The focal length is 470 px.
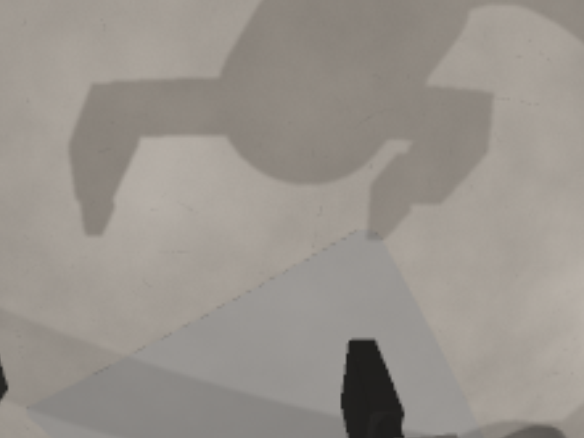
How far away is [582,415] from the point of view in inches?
10.33

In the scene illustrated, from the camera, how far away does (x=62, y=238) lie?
193mm

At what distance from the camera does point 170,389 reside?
0.746 feet

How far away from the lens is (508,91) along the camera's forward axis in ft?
0.592

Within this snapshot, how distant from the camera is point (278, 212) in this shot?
0.194 m

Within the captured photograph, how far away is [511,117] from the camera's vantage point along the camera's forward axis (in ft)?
0.606

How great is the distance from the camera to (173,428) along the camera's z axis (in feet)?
0.783

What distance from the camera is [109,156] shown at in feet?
0.592
